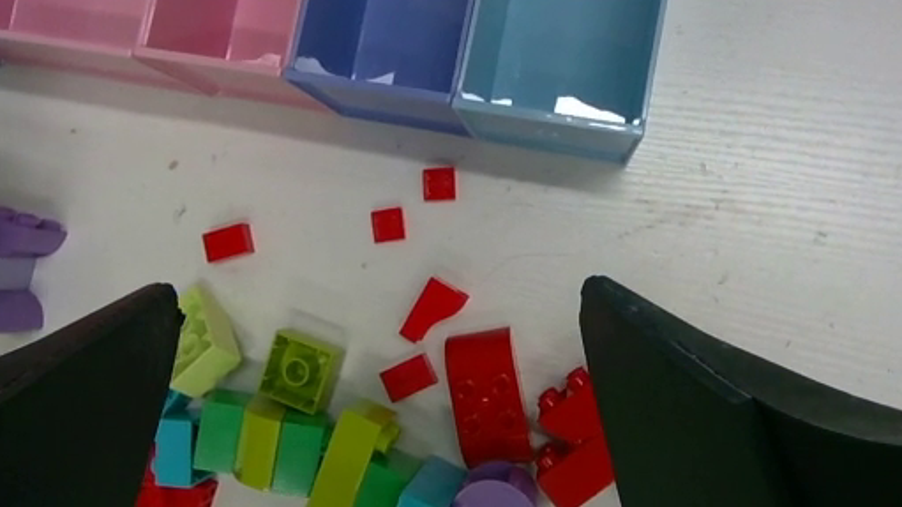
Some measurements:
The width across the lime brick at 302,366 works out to 4 cm.
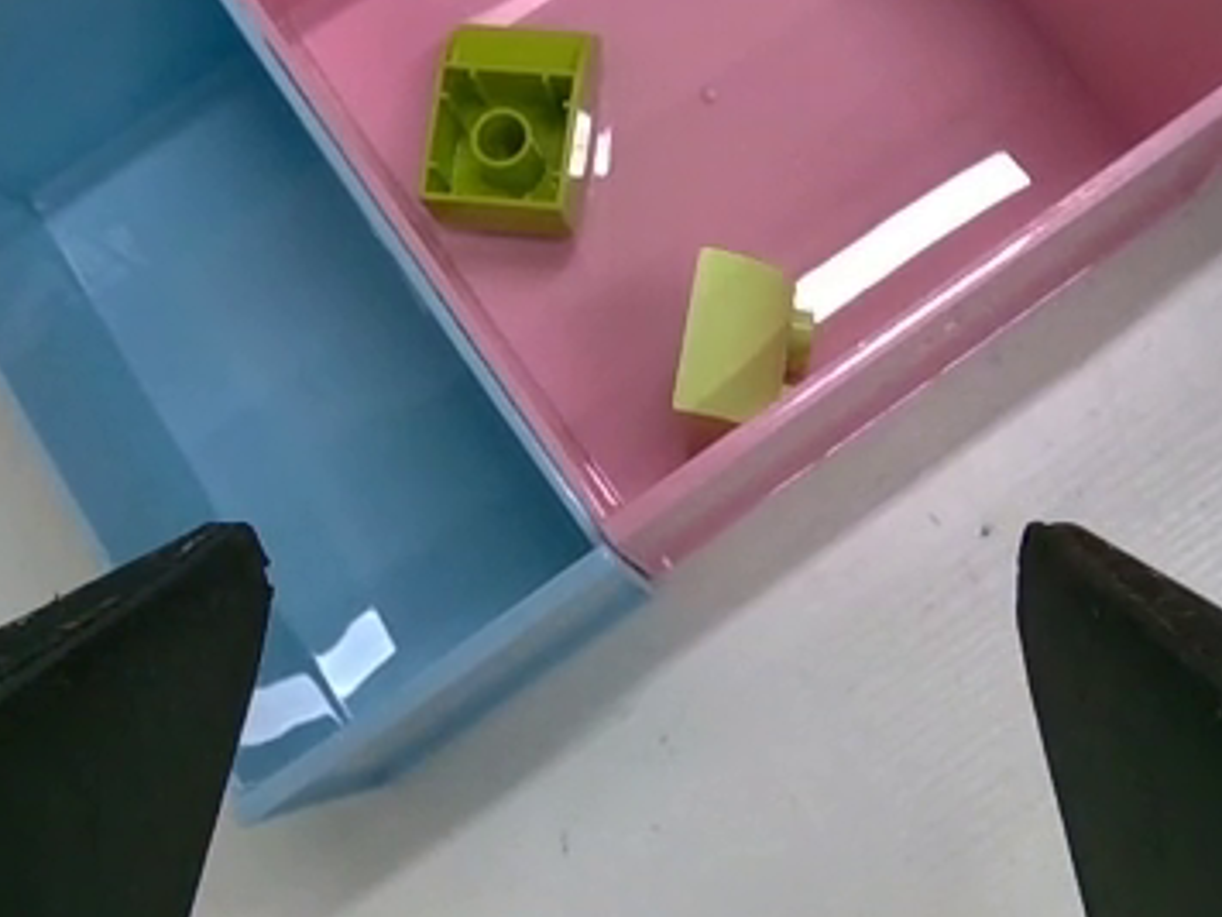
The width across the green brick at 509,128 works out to 3 cm.
